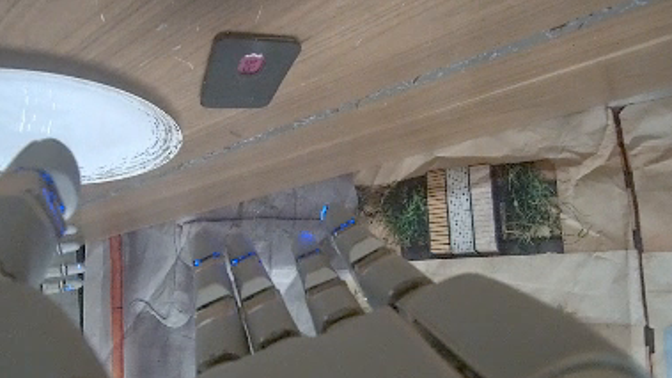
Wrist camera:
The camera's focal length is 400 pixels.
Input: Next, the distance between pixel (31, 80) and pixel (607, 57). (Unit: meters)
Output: 0.511 m
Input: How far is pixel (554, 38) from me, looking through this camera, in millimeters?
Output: 386 mm
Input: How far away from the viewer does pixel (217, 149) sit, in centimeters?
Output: 48.2 cm
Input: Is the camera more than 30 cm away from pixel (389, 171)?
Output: Yes
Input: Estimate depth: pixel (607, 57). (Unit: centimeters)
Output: 44.9 cm
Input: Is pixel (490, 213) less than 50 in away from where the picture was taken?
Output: Yes
